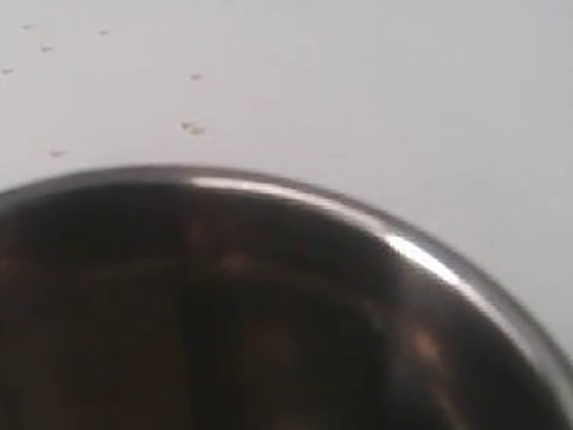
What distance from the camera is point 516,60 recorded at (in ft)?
0.760

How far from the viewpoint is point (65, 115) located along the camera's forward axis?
0.219 meters

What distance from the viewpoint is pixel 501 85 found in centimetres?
22.5

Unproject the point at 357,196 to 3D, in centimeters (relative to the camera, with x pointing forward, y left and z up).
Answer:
(20.1, -1.4, 0.4)

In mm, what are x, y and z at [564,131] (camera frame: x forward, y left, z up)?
(214, -57, 17)

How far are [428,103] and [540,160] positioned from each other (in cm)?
2.8

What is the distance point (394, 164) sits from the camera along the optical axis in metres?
0.207

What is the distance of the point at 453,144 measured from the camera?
0.211 meters

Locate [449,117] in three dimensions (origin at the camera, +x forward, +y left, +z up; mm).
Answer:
(218, -35, 21)

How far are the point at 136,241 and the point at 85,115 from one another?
127 millimetres

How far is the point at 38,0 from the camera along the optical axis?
0.253 meters

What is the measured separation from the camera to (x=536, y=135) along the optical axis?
0.699ft

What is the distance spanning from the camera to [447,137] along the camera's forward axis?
21.3 centimetres

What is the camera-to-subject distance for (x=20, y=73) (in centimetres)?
23.1

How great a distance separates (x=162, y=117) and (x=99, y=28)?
0.041m

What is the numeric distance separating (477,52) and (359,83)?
0.096 ft
